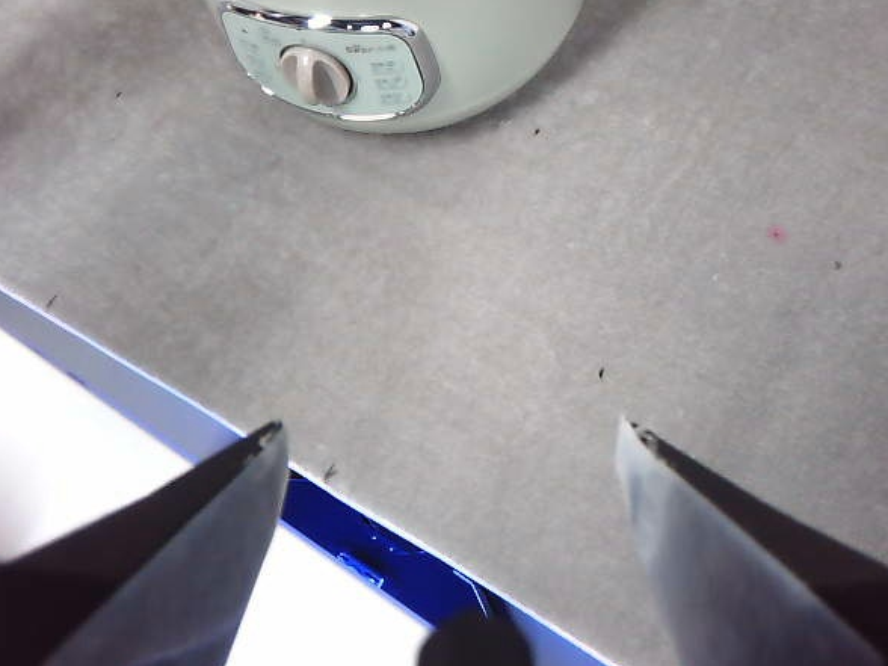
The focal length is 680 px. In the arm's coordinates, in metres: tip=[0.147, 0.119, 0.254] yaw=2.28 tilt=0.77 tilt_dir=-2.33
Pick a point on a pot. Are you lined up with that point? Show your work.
Pot: pixel (485, 21)
Going straight down, the gripper lands at: (505, 535)
Offset right in the image ≈ -0.005 m
Offset up in the image ≈ 0.249 m
Image right, in the arm's axes = (cos(yaw), sin(yaw)) = (cos(2.28), sin(2.28)) = (-0.651, 0.759)
Image up, in the arm's axes = (-sin(yaw), cos(yaw)) = (-0.759, -0.651)
Move = offset right × image right + offset up × image up = -0.005 × (-0.651, 0.759) + 0.249 × (-0.759, -0.651) = (-0.186, -0.166) m
New position = tip + move = (0.147, 0.119) + (-0.186, -0.166) = (-0.039, -0.047) m
Distance to move = √((-0.186)² + (-0.166)²) = 0.249 m
Lined up (within 0.02 m)? 0.249 ≥ 0.02, so no
